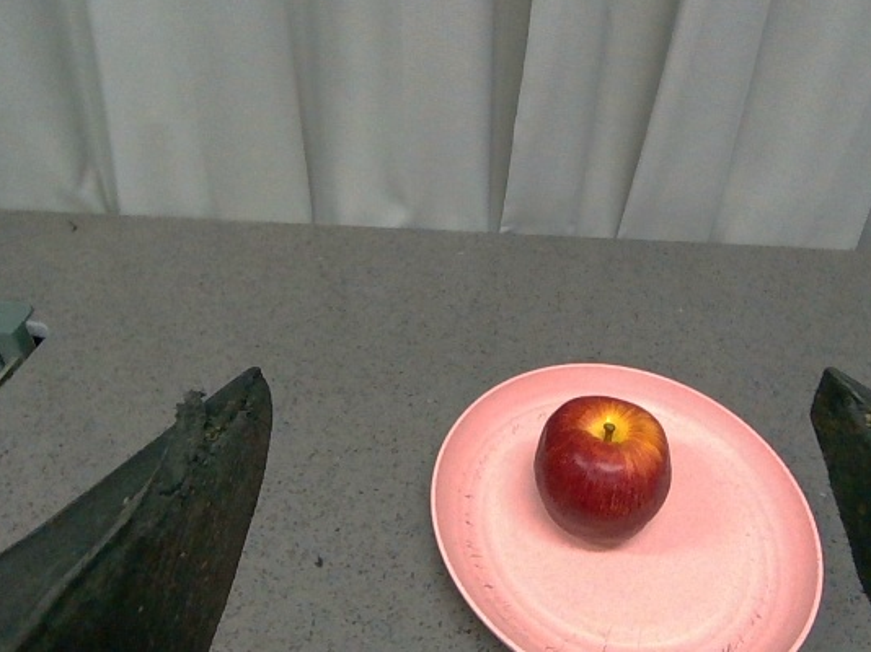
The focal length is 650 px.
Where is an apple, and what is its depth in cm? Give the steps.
Location: (601, 457)
Edges: (580, 536), (625, 402)
Apparent span = √((625 − 580)² + (536 − 402)²) = 141 px
True span ≈ 8.0 cm
Depth = focal length × true span / apparent span = 650 × 8.0 / 141 = 36.9 cm
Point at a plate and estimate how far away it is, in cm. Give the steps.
Location: (721, 574)
Edges: (431, 507), (808, 507)
Apparent span = 808 − 431 = 377 px
True span ≈ 22.6 cm
Depth = focal length × true span / apparent span = 650 × 22.6 / 377 = 39.0 cm
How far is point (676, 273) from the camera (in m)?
0.66
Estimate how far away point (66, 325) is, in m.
0.54
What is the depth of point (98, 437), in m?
0.45
